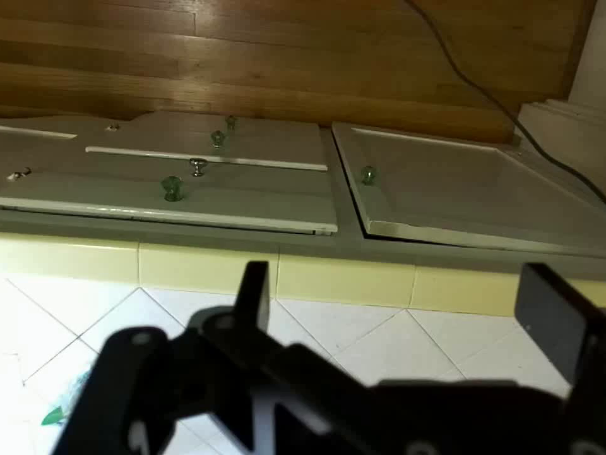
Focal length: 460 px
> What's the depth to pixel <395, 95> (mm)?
It's about 1290 mm away.
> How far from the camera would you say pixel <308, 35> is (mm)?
1228 mm.
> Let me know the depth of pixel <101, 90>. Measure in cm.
Roughly 128.2 cm.
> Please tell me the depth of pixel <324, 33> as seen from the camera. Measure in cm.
About 122.7 cm from the camera.
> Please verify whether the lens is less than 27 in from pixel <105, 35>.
Nope.
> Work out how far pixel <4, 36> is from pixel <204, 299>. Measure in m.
Approximately 1.131 m.
